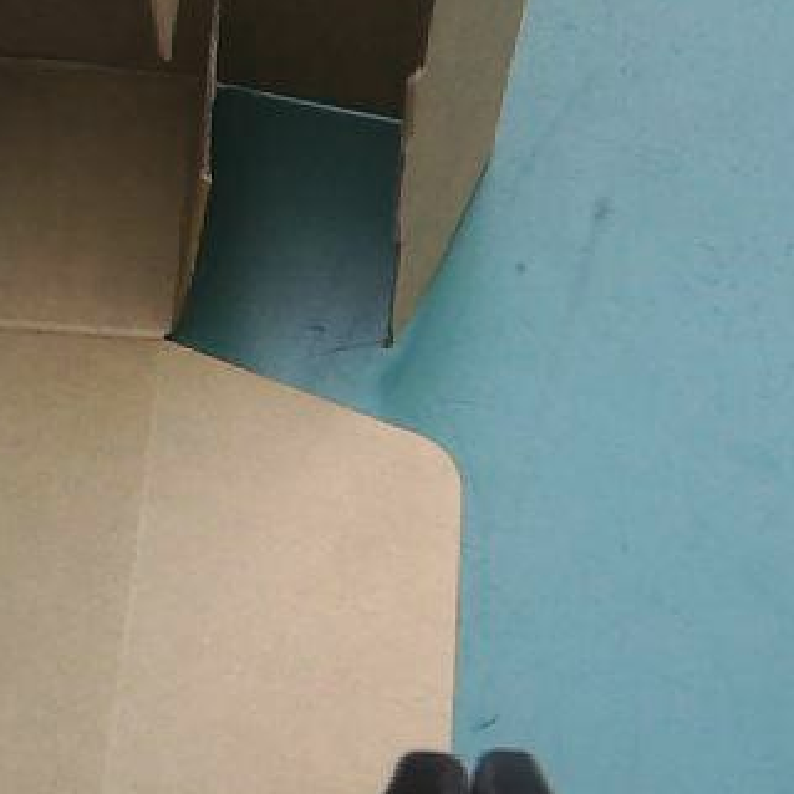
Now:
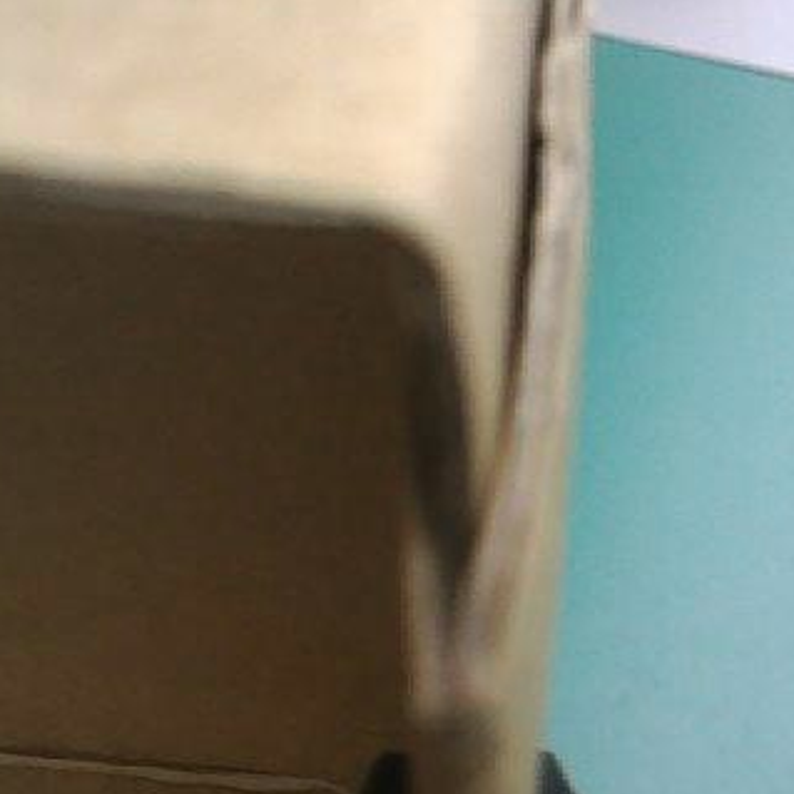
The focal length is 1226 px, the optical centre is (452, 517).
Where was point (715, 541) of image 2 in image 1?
out of view
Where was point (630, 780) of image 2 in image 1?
out of view
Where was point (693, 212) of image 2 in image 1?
out of view
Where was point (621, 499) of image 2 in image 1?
out of view
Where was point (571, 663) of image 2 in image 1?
out of view
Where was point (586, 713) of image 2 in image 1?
out of view
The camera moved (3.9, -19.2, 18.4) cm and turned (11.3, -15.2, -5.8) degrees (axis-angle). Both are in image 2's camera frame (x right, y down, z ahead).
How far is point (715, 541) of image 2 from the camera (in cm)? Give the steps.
Same point in image 1: out of view, so can't triangulate
Estimated depth ≈ 33.5 cm
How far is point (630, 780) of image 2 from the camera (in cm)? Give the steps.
Same point in image 1: out of view, so can't triangulate
Estimated depth ≈ 30.4 cm
